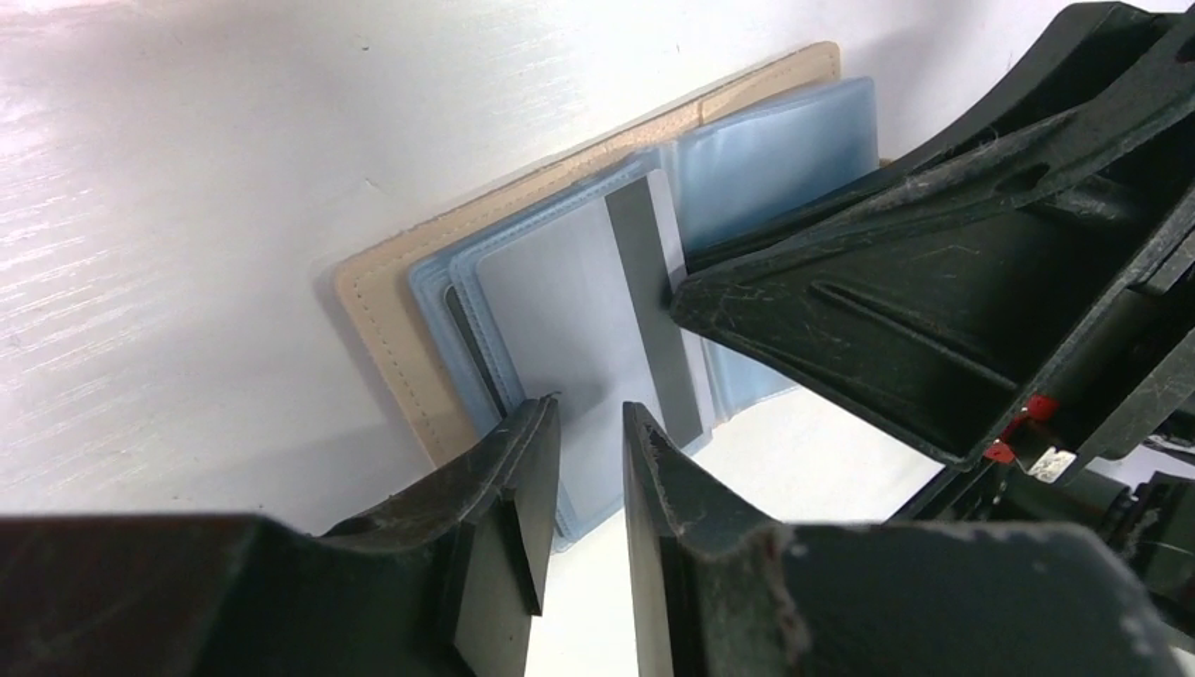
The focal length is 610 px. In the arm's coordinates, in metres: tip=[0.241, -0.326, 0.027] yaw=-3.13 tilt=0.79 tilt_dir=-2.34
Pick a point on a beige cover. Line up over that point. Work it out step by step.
Beige cover: at (371, 275)
Spot straight below the gripper: (564, 398)
Error right in the image ≈ -0.042 m
Error up in the image ≈ 0.037 m
Image right, in the arm's axes = (cos(yaw), sin(yaw)) = (cos(-3.13), sin(-3.13)) = (-1.000, -0.012)
Image up, in the arm's axes = (-sin(yaw), cos(yaw)) = (0.012, -1.000)
Move = error right × image right + error up × image up = -0.042 × (-1.000, -0.012) + 0.037 × (0.012, -1.000) = (0.042, -0.036) m
Goal = tip + move = (0.241, -0.326) + (0.042, -0.036) = (0.283, -0.362) m
Length of the move = √(0.042² + (-0.036)²) = 0.055 m
Already lined up (within 0.02 m)? 0.055 ≥ 0.02, so no
